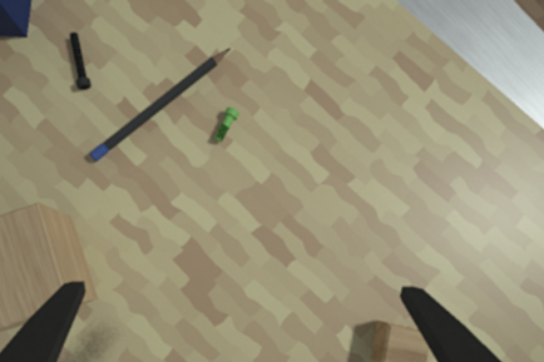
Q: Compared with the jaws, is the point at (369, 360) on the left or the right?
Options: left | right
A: right
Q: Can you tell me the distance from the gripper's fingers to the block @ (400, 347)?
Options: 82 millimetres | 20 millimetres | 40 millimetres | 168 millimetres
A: 168 millimetres
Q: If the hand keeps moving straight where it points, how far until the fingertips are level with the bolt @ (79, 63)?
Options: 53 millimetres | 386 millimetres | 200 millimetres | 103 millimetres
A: 200 millimetres
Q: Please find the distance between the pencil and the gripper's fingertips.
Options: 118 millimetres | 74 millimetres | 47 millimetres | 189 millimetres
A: 189 millimetres
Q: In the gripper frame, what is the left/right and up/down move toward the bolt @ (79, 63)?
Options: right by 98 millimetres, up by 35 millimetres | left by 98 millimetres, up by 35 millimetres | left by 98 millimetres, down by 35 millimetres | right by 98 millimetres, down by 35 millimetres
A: left by 98 millimetres, up by 35 millimetres
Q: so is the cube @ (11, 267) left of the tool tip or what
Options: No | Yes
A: Yes
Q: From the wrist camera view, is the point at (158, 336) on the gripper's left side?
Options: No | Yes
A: Yes
